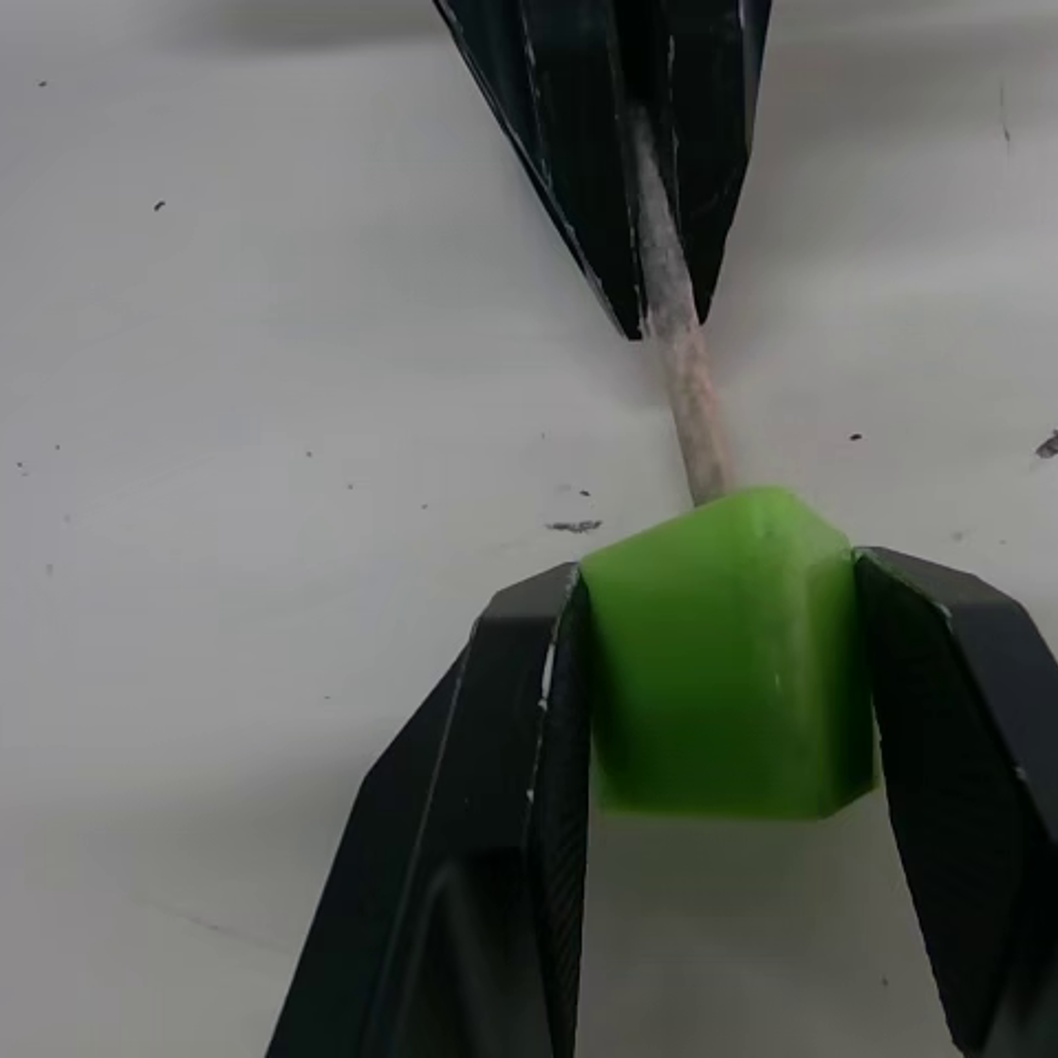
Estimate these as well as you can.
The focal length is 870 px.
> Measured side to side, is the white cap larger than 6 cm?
I can't spot any white cap.
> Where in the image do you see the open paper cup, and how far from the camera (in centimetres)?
I can't tell, because I don't see any open paper cup.
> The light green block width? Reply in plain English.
2.7 cm
